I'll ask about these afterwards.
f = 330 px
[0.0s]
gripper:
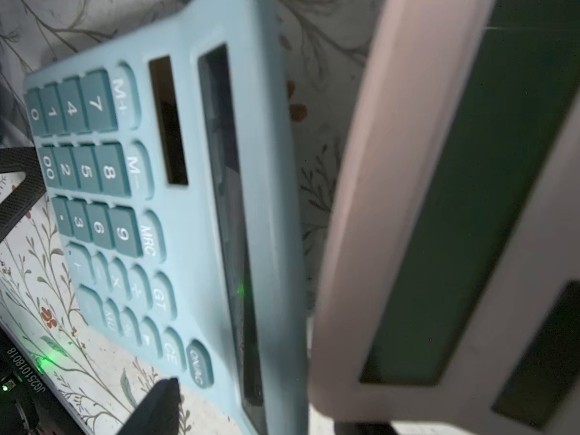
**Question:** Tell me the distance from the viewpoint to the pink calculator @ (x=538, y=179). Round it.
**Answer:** 5 centimetres

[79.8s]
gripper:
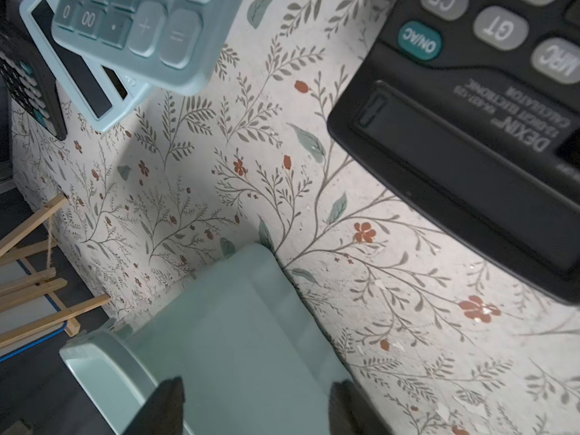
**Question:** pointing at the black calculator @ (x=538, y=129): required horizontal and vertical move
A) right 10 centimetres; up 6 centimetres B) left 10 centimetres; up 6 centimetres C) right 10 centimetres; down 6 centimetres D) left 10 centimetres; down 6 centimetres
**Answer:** A

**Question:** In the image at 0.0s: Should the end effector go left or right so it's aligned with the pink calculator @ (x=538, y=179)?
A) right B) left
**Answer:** A

